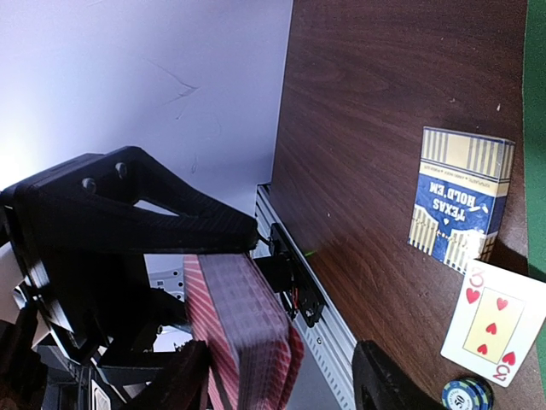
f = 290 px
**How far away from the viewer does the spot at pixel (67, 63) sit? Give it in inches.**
14.3 in.

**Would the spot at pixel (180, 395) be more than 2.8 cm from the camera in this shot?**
yep

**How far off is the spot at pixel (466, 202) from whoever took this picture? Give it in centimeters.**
The depth is 15.7 cm.

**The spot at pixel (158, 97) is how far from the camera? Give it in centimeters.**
45.9 cm, roughly.

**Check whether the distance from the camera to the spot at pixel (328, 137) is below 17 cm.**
nope

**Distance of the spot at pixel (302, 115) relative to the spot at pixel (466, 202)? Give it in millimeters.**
About 290 mm apart.

